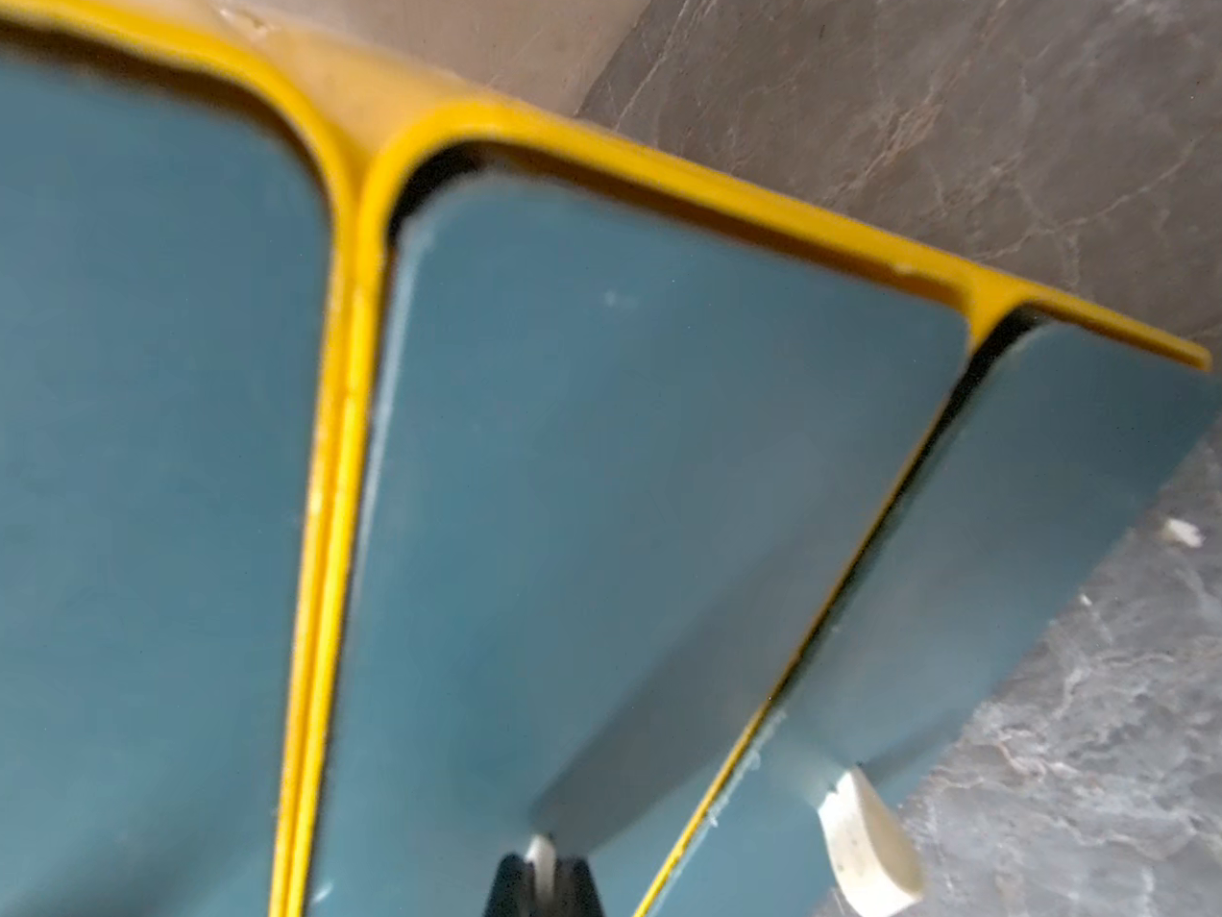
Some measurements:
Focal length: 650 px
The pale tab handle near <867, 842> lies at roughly 13 centimetres from the camera.
